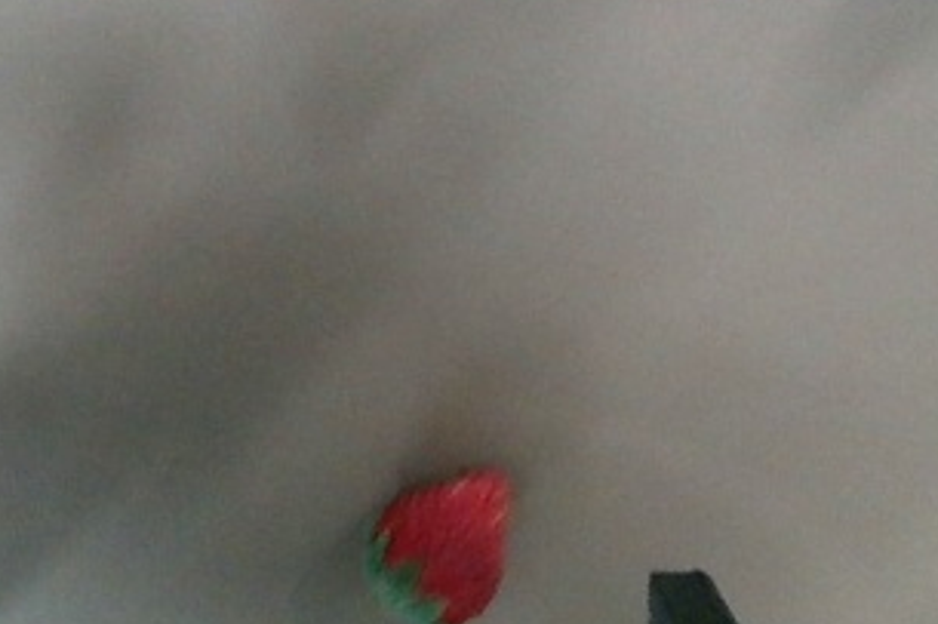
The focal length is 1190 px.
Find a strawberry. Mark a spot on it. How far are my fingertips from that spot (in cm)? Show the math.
Where the fingertips would meet: at (301, 588), depth ~ 16.4 cm
Strawberry: at (438, 548), depth ~ 24.4 cm
Forward = object depth - fingertip depth = 24.4 - 16.4 = 8.0 cm
Right of the fingertips ~ 2.3 cm
Down from the fingertips ~ 2.1 cm
Straight-line distance = sqrt(forward**2 + right**2 + down**2) = sqrt(8.0**2 + 2.3**2 + 2.1**2) = 8.6 cm
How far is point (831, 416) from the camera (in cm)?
26.0
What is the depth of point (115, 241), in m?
0.246
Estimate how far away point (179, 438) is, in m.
0.262
